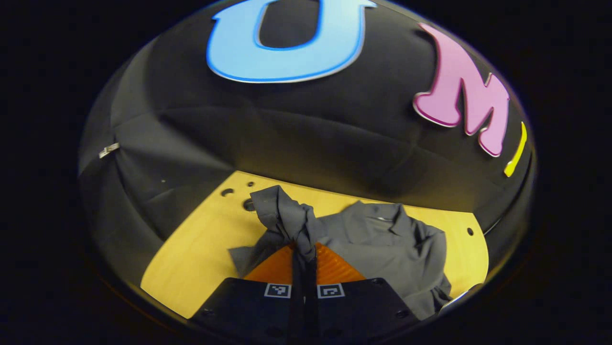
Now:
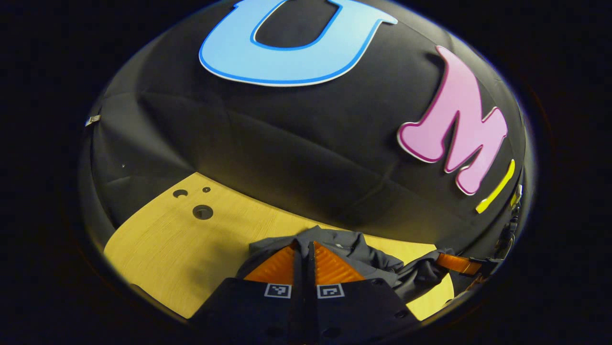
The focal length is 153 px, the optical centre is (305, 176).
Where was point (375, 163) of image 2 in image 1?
[401, 134]
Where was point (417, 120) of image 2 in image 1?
[427, 90]
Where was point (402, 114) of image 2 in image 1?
[413, 86]
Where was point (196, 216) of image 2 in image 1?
[246, 209]
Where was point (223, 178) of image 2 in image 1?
[263, 171]
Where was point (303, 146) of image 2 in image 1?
[334, 128]
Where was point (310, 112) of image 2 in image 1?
[333, 98]
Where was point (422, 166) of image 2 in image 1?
[444, 131]
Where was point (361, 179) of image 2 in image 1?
[392, 151]
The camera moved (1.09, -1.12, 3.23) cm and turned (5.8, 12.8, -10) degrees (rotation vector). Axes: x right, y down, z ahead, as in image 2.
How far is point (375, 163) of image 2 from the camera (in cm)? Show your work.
In image 1: (401, 134)
Lens distortion: too large to triangulate
Depth by eye ≈ 25.4 cm
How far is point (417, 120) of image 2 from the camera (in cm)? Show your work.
In image 1: (427, 90)
Lens distortion: too large to triangulate
Depth by eye ≈ 18.2 cm
